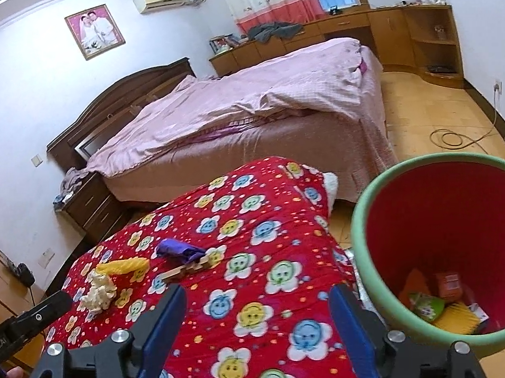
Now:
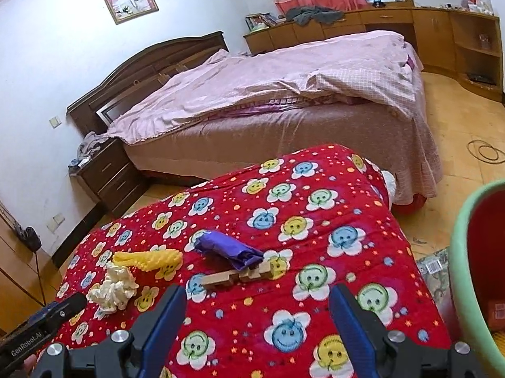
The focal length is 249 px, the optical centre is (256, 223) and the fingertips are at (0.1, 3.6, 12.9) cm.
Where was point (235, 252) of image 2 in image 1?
[181, 250]
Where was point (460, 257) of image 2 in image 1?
[356, 233]
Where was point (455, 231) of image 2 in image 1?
[355, 211]
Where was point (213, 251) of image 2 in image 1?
[168, 253]
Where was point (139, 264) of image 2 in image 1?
[115, 270]
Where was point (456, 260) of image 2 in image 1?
[354, 236]
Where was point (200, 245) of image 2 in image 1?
[159, 250]
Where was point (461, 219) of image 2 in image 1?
[361, 200]
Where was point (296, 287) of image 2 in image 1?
[227, 271]
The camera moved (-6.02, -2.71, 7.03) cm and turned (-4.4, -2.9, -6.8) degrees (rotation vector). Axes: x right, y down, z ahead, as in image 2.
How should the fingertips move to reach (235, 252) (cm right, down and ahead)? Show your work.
Match in image 1: (181, 250)
Lens distortion: too large to triangulate
Estimated depth ≈ 23.6 cm
Right of the camera = (x − centre x) × depth ÷ focal length = (235 − 256) × 23.6 ÷ 249 = -2.0 cm
Down from the camera = (y − centre y) × depth ÷ focal length = (252 − 223) × 23.6 ÷ 249 = 2.7 cm
From the fingertips = (right, down, depth) − fingertips = (-2.0, 2.7, 23.6) − (0.1, 3.6, 12.9) = (-2.1, -0.9, 10.7) cm
Is that point where the fingertips would close? no
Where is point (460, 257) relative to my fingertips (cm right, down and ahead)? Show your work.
Match in image 1: (356, 233)
Lens distortion: too large to triangulate
Estimated depth ≈ 15.2 cm
Right of the camera ≈ 16.8 cm
Down from the camera ≈ 2.8 cm
From the fingertips = (right, down, depth) − fingertips = (16.8, 2.8, 15.2) − (0.1, 3.6, 12.9) = (16.7, -0.8, 2.3) cm
Is that point where the fingertips would close? no
